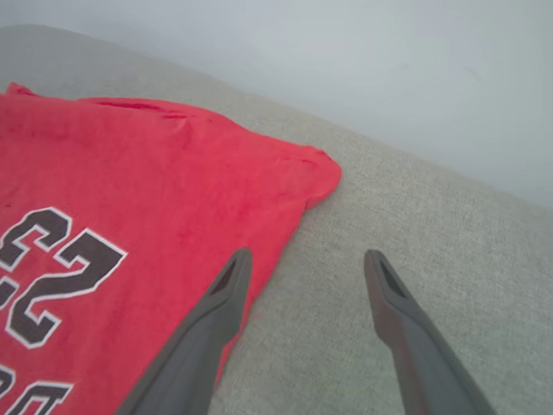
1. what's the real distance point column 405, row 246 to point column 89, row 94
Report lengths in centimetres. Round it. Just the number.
35
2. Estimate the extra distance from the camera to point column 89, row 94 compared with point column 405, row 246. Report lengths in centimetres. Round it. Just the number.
11
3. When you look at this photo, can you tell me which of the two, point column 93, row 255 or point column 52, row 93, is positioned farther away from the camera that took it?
point column 52, row 93
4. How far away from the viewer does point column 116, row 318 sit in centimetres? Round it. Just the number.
19
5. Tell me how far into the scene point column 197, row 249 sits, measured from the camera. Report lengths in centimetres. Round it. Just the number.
21
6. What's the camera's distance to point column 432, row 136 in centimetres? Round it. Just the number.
38
